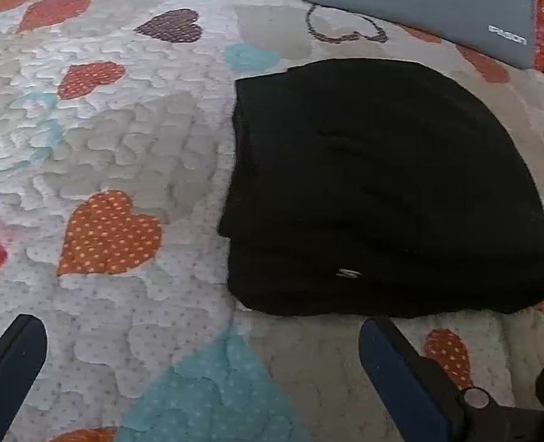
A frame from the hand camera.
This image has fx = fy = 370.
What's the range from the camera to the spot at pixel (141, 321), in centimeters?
15.4

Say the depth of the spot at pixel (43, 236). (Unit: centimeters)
16.9

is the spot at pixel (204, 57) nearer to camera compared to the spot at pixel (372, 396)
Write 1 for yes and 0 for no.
0

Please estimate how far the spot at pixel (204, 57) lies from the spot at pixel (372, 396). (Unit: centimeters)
29.6

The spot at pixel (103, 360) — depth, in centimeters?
13.8

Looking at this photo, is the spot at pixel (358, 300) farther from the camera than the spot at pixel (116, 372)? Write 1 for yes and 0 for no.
1

